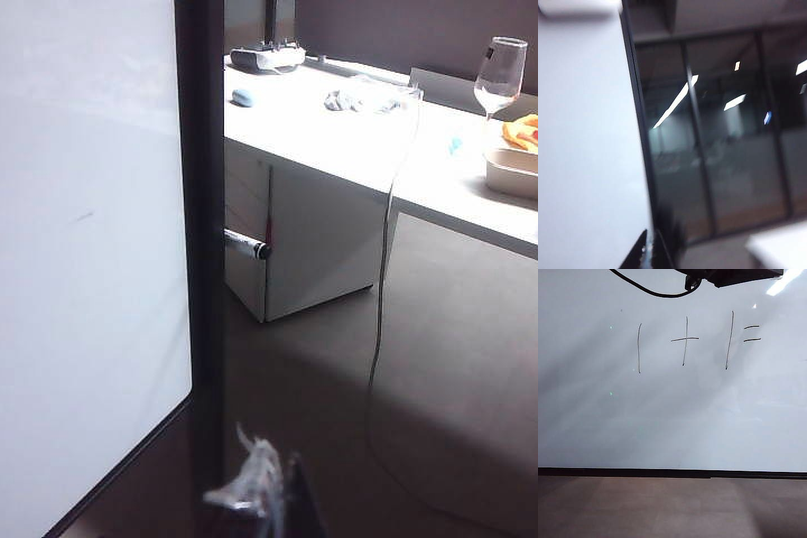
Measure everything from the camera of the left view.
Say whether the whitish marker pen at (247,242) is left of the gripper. Yes.
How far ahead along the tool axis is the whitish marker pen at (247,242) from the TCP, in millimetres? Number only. 378
